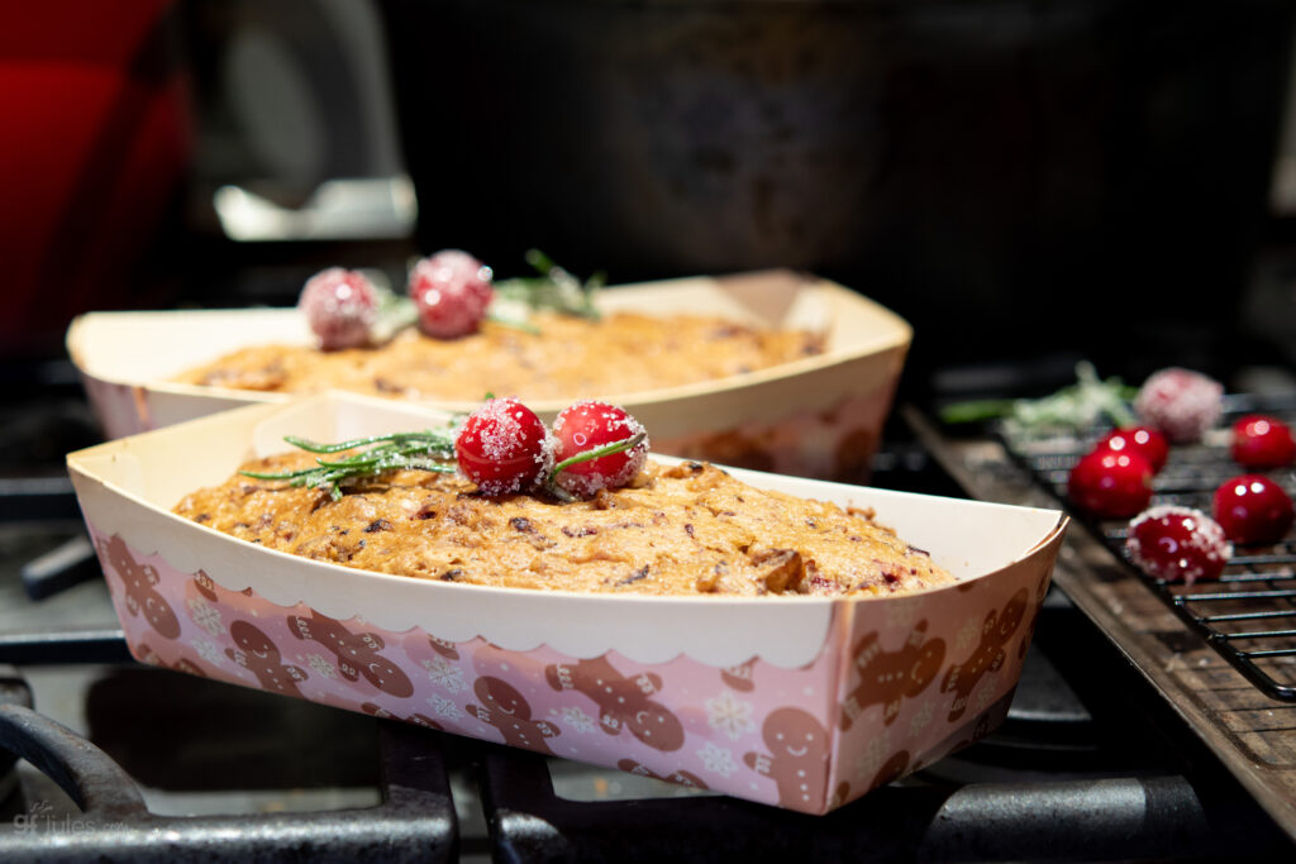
Prompt: Can u tell how long the rosemary sprig located at <406, 461> is
[mm]
Response: 79

Prompt: The red cranberry located at <1178, 544> — depth (mm)?
Response: 351

Prompt: Is the red cranberry located at <1178, 544> more than 30 millimeters in width? True or false?
Response: False

Prompt: How wide do my fingers need to spread to hold the sugared cranberry located at <504, 447> (mm)?
Response: 18

Prompt: Would you say the paper loaf pan located at <581, 650> or the rosemary sprig located at <406, 461> is farther from the camera?
Response: rosemary sprig

